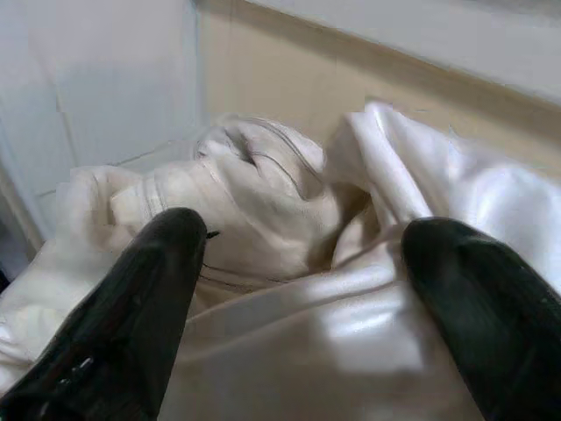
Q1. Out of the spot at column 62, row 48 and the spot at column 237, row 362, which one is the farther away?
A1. The spot at column 62, row 48

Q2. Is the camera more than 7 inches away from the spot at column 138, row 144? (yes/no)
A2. Yes

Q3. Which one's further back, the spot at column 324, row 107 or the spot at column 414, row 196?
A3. The spot at column 324, row 107

